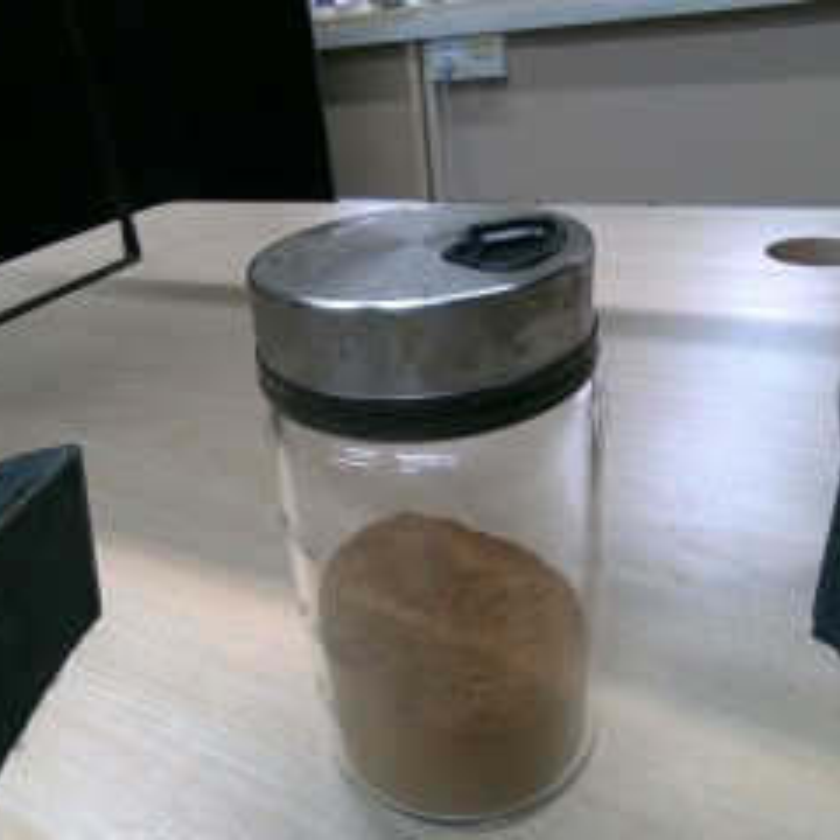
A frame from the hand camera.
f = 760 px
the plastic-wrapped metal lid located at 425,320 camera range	100 millimetres.
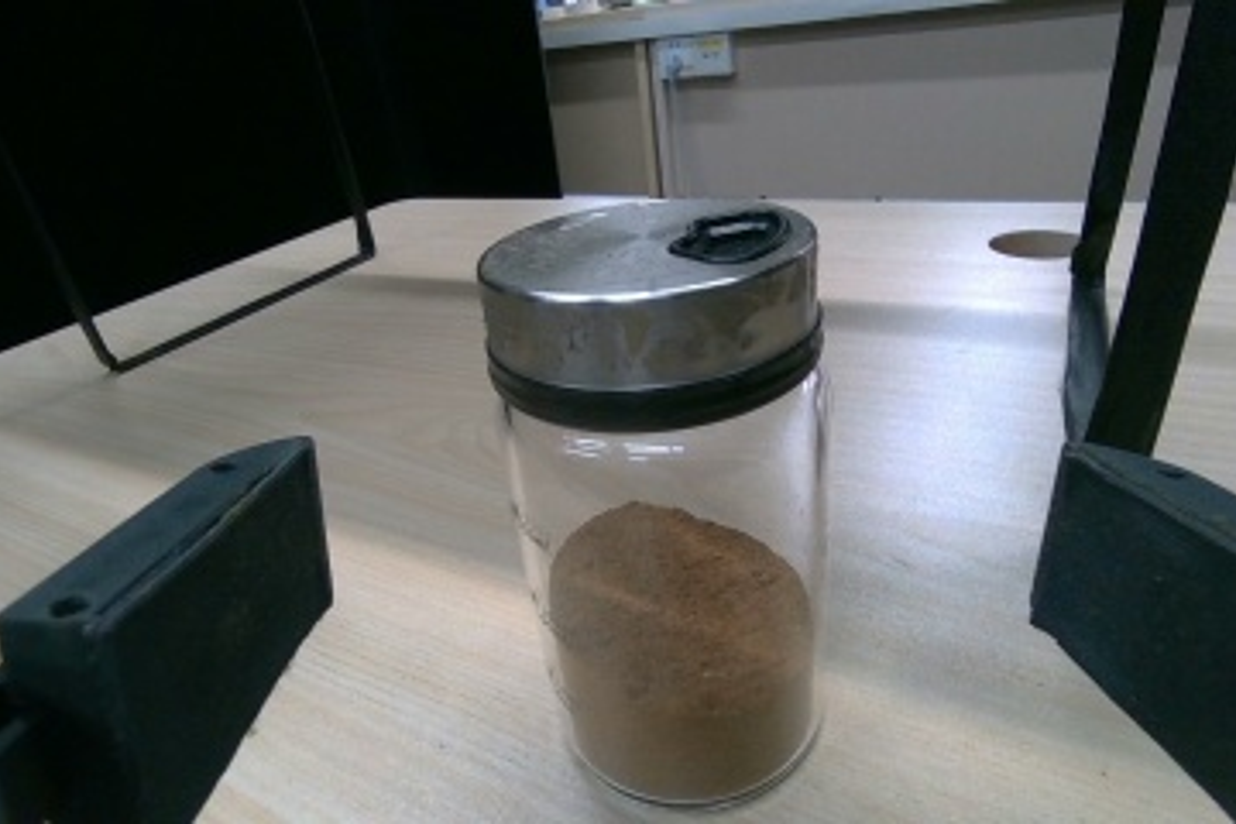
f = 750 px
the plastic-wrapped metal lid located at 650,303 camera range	100 millimetres.
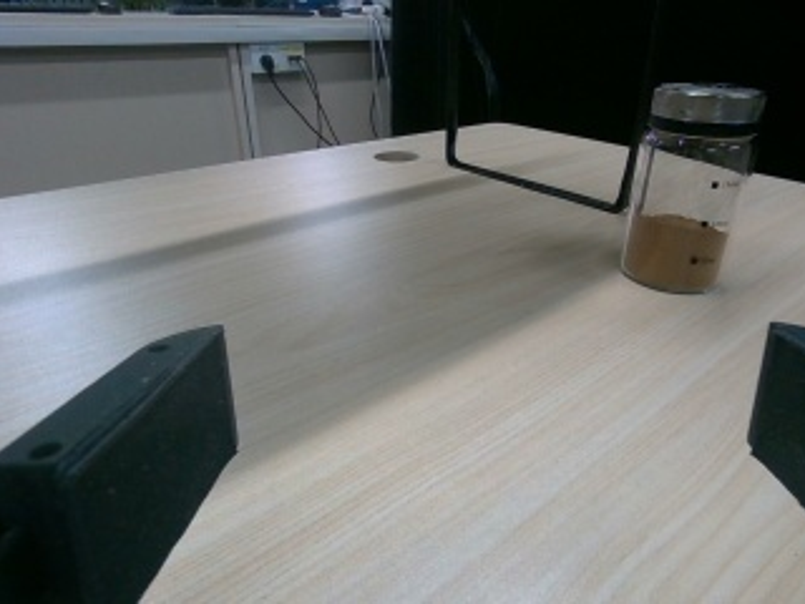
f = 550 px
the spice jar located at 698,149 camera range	280 millimetres.
